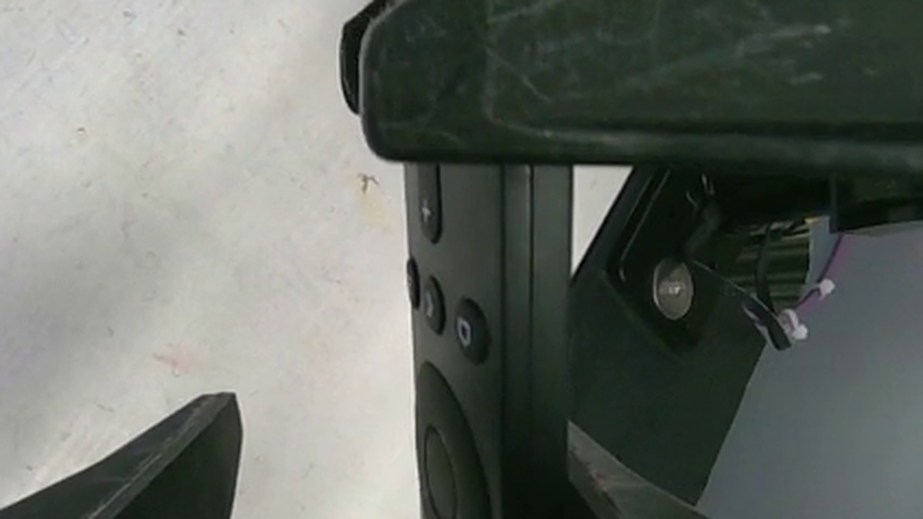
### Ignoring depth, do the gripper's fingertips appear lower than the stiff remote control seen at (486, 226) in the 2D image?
yes

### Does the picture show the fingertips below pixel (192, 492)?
no

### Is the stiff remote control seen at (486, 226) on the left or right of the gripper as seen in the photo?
right

